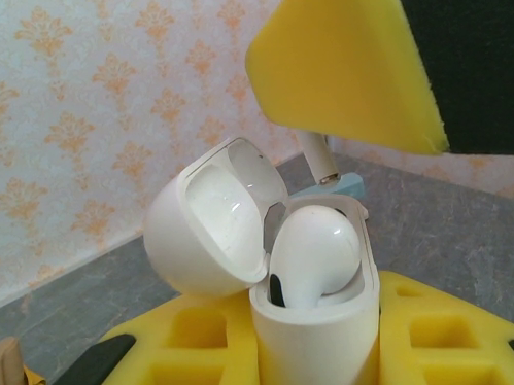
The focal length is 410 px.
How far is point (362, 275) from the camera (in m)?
0.066
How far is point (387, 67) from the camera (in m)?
0.054
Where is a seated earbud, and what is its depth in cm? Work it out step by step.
Position in the image: (314, 259)
Endpoints: (271, 256), (360, 256)
Size in pixels = 360 - 271 = 89 px
Physical size ≈ 1.4 cm
Distance from the camera = focal length · physical size / size in pixels = 410 · 1.4 / 89 = 6.4 cm
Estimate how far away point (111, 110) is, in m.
0.549
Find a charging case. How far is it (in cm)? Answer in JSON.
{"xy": [228, 229], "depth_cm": 6.6}
